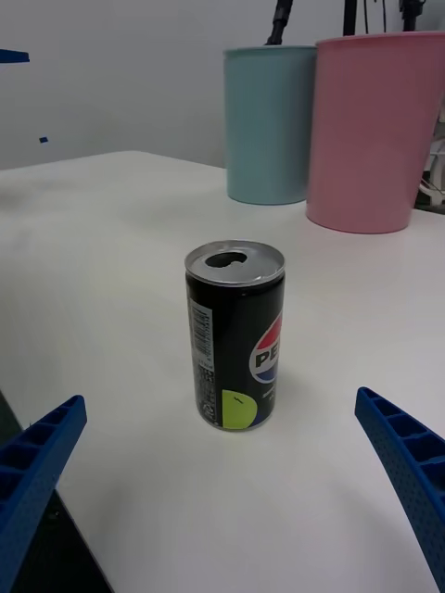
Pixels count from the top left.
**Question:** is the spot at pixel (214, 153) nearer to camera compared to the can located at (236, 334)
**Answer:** No

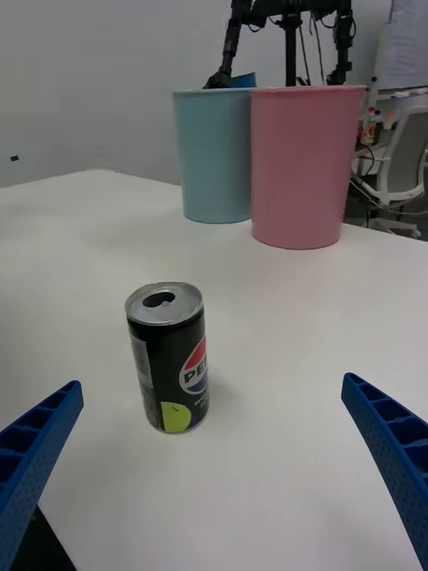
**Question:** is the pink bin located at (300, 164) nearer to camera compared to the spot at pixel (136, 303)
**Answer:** No

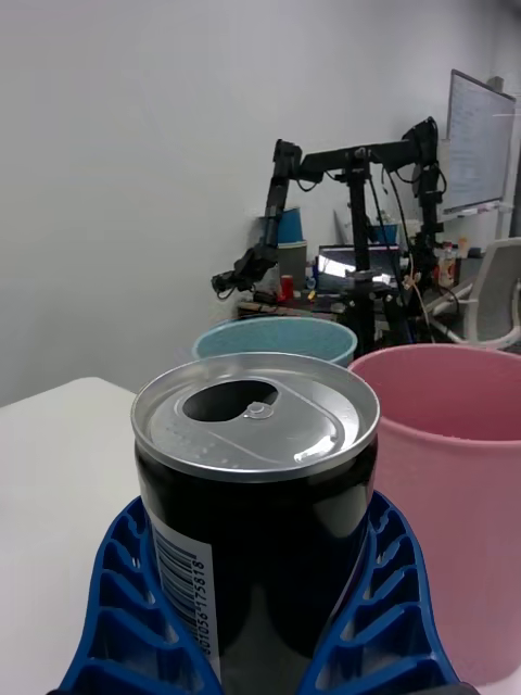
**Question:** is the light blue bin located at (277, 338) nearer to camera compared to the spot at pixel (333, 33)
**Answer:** Yes

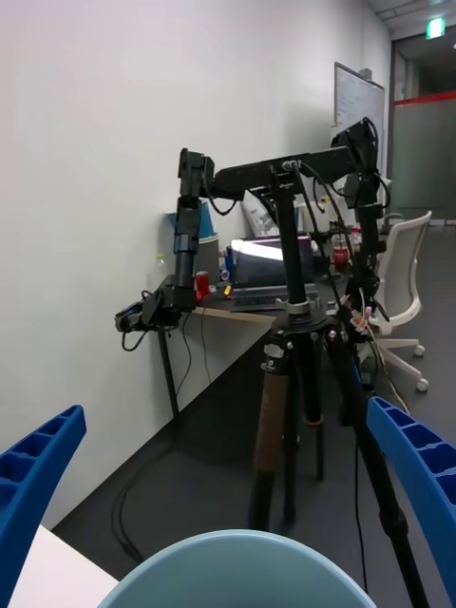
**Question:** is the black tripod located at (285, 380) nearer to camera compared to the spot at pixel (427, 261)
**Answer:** Yes

